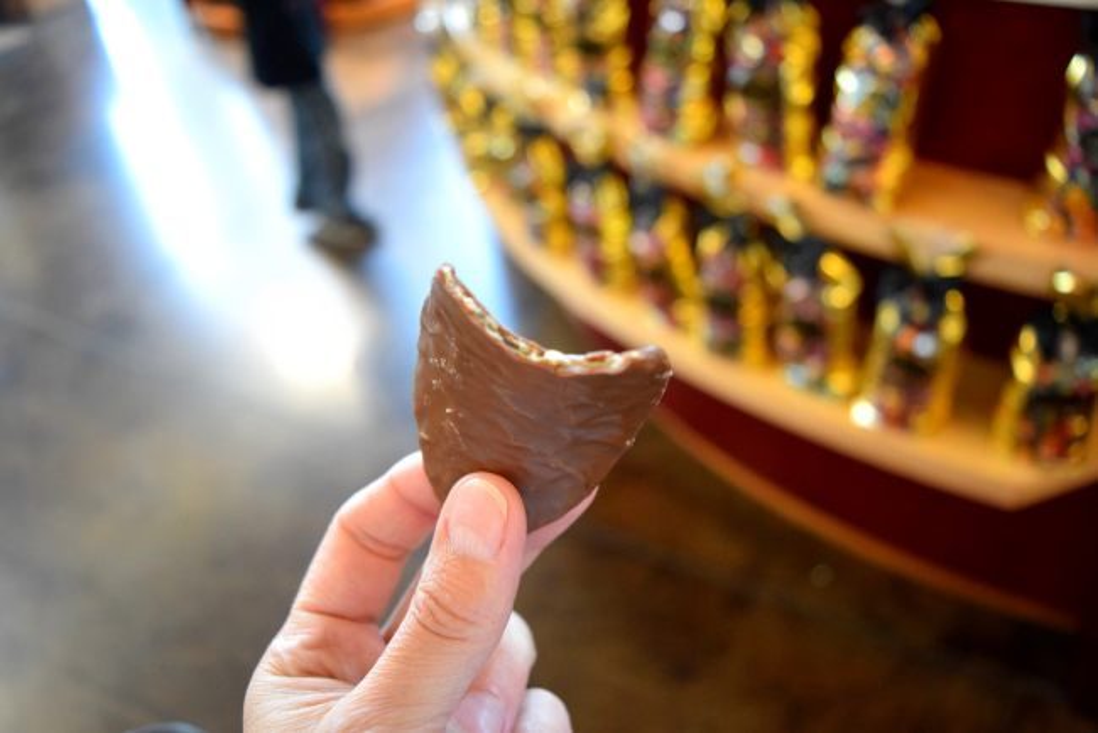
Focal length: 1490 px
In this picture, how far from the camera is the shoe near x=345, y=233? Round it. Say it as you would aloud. four hundred ninety-six centimetres
